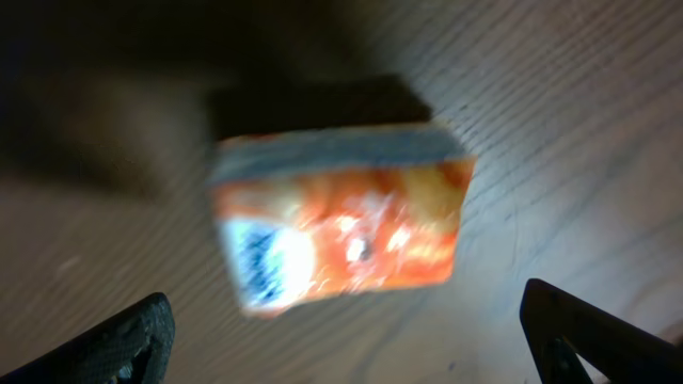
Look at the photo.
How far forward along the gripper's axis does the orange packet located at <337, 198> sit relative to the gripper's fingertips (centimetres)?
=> 1.1
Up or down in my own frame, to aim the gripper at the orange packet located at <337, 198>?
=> up
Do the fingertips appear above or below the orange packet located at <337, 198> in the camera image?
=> below
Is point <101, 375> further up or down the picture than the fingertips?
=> down
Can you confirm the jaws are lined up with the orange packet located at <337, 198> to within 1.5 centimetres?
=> no
